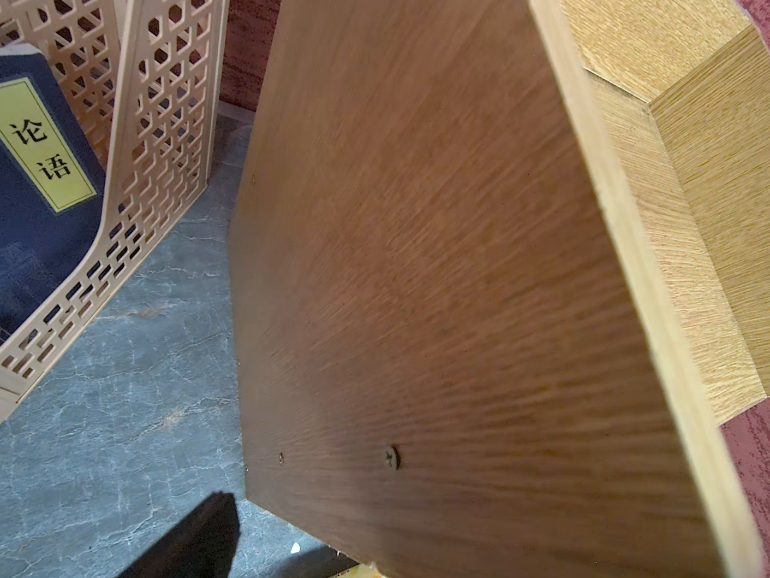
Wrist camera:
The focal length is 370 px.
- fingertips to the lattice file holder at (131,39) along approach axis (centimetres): 17.0
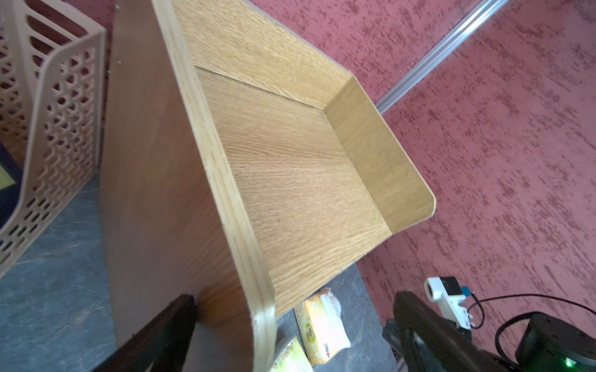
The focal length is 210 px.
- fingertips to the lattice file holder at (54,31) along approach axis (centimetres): 23.1
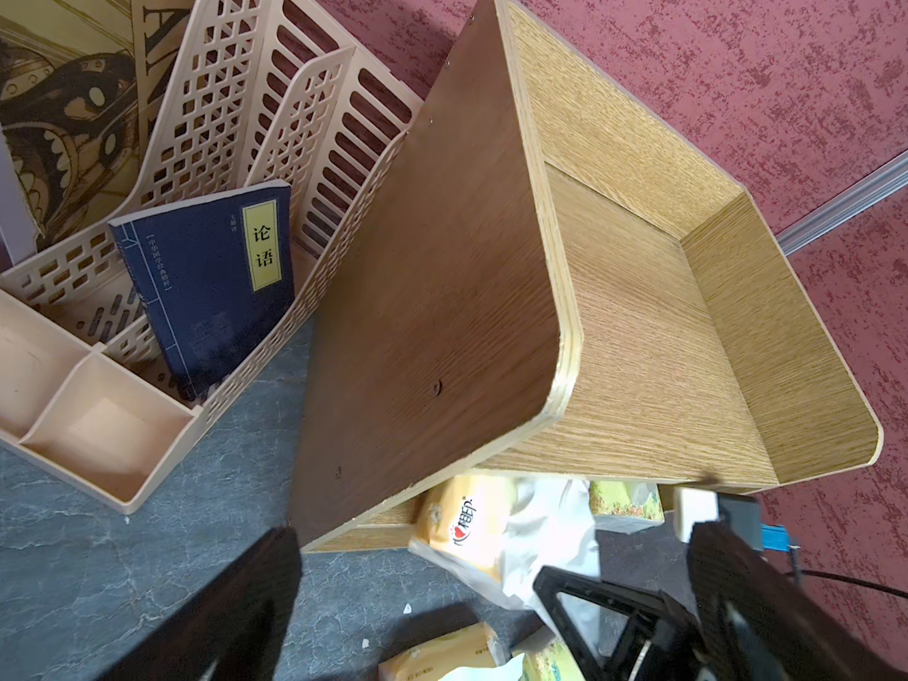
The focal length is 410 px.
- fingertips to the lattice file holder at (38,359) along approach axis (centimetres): 21.8
